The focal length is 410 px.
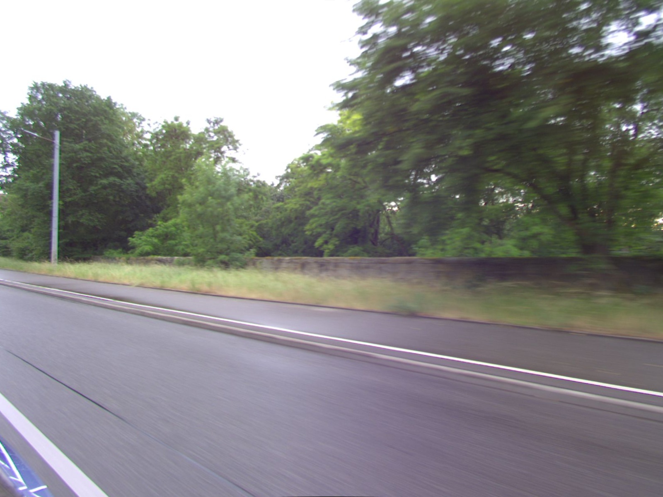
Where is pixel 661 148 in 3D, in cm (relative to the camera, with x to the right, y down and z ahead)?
(624, -185, 780)

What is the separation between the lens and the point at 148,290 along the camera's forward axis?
618 inches

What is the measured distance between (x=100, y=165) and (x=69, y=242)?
257 inches

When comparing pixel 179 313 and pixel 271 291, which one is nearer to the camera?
pixel 179 313

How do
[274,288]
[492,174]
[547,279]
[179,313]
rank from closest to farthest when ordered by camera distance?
[492,174], [179,313], [547,279], [274,288]

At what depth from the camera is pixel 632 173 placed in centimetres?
923

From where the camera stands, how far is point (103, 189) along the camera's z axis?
32.9 m

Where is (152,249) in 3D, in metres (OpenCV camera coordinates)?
(-12.27, 0.06, 28.44)

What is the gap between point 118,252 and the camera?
103 feet

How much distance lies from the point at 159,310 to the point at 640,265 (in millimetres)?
11871

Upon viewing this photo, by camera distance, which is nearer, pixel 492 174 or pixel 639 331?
pixel 639 331

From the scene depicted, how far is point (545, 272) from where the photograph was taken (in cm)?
1150

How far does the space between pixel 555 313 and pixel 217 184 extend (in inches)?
630

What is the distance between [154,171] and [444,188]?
27.5 metres

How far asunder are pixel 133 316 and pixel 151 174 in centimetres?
2576

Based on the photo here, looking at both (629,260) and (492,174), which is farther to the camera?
(629,260)

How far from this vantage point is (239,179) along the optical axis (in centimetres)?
2142

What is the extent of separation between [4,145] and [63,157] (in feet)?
18.1

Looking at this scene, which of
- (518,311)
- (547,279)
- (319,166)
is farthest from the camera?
(319,166)

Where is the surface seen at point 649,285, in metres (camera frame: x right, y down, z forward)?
(7.37, 0.83, 9.57)

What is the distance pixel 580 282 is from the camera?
1093 cm

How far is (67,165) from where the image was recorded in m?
31.8

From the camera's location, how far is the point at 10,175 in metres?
33.3
